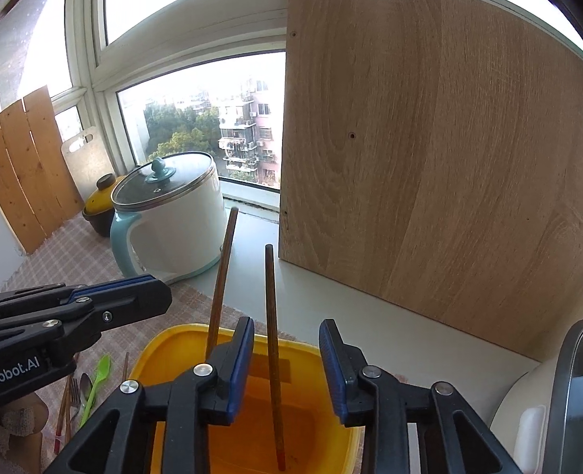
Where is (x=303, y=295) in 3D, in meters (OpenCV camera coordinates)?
(0.017, 0.082, 0.343)

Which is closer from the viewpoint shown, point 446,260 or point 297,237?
point 446,260

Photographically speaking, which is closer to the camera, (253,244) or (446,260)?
(446,260)

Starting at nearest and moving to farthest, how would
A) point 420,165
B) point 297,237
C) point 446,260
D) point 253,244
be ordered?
point 420,165, point 446,260, point 297,237, point 253,244

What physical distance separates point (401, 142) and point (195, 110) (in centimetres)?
46.0

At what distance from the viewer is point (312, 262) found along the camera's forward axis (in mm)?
367

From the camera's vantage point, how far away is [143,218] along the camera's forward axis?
271mm

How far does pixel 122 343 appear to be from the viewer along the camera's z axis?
271mm

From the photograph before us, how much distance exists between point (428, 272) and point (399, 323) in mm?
82

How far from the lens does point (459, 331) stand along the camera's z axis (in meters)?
0.280

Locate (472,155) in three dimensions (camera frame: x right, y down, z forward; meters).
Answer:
(0.183, -0.087, 0.193)

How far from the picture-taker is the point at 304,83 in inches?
9.78

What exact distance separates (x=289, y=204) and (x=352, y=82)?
0.601ft

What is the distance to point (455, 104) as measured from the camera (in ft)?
0.590

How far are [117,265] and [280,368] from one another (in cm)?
40.1

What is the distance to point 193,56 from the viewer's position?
345 millimetres

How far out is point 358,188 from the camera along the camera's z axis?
0.280 meters

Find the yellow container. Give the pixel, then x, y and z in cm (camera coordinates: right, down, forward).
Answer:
[160, 353], at (-9.2, 8.0, 14.3)
